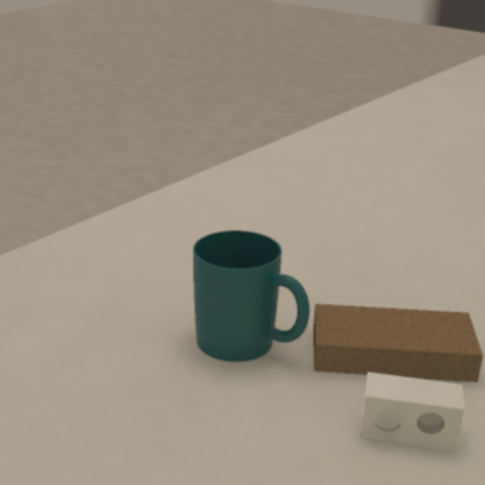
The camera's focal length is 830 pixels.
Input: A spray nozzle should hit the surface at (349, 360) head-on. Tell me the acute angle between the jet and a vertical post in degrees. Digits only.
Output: 90
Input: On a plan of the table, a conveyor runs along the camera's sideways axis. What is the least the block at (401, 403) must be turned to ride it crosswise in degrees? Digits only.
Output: 81
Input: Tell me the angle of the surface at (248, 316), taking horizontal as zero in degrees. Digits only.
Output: 88
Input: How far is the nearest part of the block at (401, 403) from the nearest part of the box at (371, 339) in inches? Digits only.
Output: 2
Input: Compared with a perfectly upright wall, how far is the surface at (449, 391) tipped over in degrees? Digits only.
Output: 90
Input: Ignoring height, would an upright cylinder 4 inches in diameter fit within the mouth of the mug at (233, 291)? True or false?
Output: false
